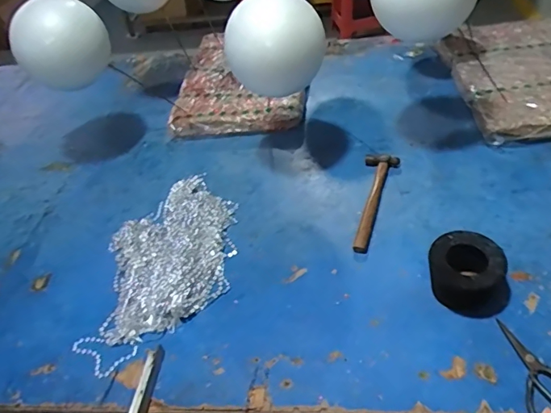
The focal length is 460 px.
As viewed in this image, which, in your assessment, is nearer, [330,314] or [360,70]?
[330,314]

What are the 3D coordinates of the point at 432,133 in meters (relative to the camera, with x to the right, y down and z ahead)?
(0.388, -0.180, 1.119)

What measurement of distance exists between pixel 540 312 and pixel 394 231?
28.9 cm

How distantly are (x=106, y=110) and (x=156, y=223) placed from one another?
2.596ft

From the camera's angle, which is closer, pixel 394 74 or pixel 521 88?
pixel 521 88

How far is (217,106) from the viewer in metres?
1.298

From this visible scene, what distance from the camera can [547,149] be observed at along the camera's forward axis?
3.269 ft

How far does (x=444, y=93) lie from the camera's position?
121.8 centimetres

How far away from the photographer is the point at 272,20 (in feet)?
2.869

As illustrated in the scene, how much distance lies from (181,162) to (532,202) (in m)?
0.816

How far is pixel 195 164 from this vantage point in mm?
1168

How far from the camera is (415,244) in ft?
2.845

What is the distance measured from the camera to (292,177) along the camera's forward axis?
107.8 centimetres

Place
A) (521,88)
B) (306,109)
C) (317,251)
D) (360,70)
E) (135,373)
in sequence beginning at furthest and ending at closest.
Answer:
(360,70), (306,109), (521,88), (317,251), (135,373)

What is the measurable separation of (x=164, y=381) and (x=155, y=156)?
0.669 metres

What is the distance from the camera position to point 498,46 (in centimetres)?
126.6

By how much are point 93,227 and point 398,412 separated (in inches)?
32.10

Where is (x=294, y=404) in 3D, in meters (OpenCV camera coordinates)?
(0.029, 0.291, 0.678)

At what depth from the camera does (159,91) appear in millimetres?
1650

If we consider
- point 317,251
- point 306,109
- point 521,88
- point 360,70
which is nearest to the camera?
point 317,251

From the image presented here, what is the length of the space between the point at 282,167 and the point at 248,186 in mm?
110

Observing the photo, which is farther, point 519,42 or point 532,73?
point 519,42

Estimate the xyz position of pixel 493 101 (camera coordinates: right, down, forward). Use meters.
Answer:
(0.518, -0.251, 1.074)
